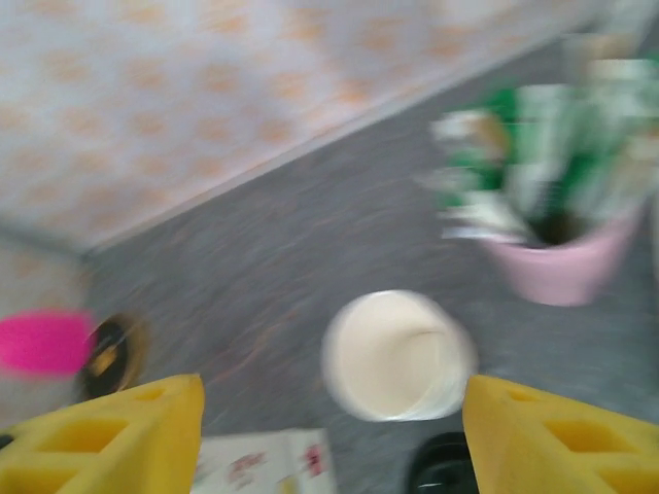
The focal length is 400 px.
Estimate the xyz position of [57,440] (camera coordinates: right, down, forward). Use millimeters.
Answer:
(-46, 33, 66)

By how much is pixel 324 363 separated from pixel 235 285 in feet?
0.67

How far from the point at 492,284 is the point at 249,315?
336 millimetres

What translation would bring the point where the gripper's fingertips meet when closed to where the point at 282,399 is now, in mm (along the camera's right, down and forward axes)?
(-65, 163, 416)

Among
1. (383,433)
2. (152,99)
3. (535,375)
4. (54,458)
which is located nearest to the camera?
(54,458)

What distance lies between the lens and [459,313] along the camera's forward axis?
43.7 centimetres

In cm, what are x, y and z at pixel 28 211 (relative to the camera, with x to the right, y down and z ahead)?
(-58.3, -6.1, 76.1)

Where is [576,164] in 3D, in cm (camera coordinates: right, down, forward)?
(15.0, -4.9, 24.8)

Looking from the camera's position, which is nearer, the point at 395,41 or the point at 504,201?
the point at 504,201

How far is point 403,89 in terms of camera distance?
0.59 meters

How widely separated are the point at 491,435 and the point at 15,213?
941 millimetres

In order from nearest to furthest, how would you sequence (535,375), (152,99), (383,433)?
(535,375) < (383,433) < (152,99)

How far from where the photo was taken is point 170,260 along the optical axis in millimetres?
720

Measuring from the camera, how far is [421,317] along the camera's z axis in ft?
0.93

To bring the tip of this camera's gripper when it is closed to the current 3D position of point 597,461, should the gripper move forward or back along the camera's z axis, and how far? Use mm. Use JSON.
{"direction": "back", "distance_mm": 35}

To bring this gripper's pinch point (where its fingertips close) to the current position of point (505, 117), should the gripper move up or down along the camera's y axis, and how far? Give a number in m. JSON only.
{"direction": "up", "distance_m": 0.119}

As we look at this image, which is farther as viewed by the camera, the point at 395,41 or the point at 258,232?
the point at 258,232

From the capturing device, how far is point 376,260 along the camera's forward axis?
20.10 inches

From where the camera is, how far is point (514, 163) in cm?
27.4

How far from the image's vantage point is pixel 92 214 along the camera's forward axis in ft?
2.60

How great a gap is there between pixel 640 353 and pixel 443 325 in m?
0.21

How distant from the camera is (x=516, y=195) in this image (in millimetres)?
263

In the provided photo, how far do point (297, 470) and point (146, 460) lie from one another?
38.0 cm

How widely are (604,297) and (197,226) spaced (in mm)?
607

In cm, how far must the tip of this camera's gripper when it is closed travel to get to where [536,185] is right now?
20.9

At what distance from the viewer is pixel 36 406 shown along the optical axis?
0.75 meters

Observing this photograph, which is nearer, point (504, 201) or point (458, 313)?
point (504, 201)
